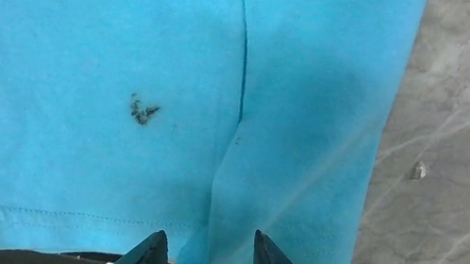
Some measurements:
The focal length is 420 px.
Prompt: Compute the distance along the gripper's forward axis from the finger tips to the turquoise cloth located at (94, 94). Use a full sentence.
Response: Ignoring sideways offset, the turquoise cloth located at (94, 94) is ahead of the fingertips along the tool axis by 0.052 metres.

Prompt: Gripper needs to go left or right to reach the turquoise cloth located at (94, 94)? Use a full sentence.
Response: For alignment with the turquoise cloth located at (94, 94), the direction of travel is left.

